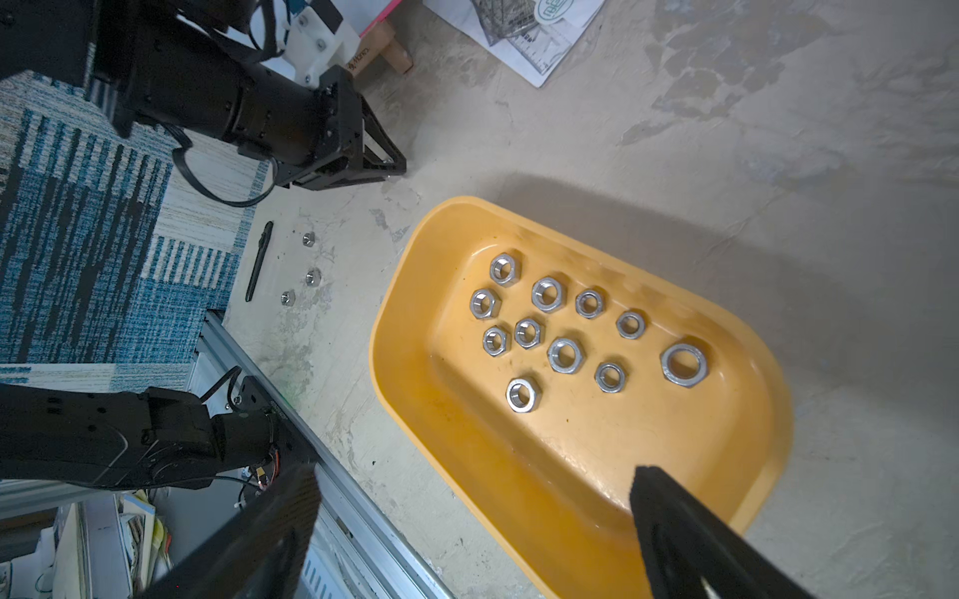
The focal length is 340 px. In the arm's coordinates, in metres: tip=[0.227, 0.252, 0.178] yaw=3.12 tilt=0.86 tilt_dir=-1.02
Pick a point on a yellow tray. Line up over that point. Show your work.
Yellow tray: at (537, 468)
Going straight down, the gripper lands at: (604, 427)
Gap right in the image ≈ -0.049 m
Gap up in the image ≈ -0.031 m
Image right, in the arm's axes = (cos(yaw), sin(yaw)) = (cos(3.12), sin(3.12)) = (-1.000, 0.022)
Image up, in the arm's axes = (-sin(yaw), cos(yaw)) = (-0.022, -1.000)
Move = gap right * image right + gap up * image up = -0.049 * (-1.000, 0.022) + (-0.031) * (-0.022, -1.000) = (0.050, 0.030) m
Goal = tip + move = (0.227, 0.252) + (0.050, 0.030) = (0.277, 0.282) m
Length of the move = sqrt(0.050^2 + 0.030^2) = 0.058 m
Lined up before moving (within 0.02 m)? 0.058 >= 0.02, so no
